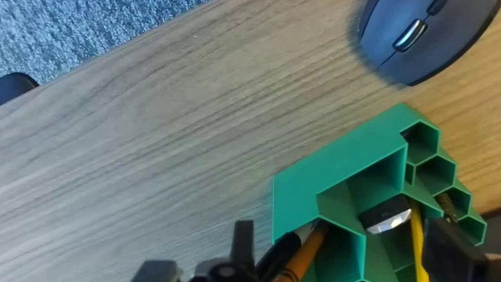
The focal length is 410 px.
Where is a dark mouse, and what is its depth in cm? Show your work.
Position in the image: (418, 33)
Edge pixels: (360, 42), (474, 42)
Span in the image = 474 - 360 = 114 px
Actual span: about 6.4 cm
Distance = focal length * actual span / span in the image = 410 * 6.4 / 114 = 23.0 cm
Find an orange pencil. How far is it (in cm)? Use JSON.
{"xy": [308, 250], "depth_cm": 25.0}
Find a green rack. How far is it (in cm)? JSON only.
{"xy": [387, 160], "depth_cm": 25.2}
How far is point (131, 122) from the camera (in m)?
0.289
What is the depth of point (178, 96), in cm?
28.0
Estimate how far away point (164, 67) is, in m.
0.272
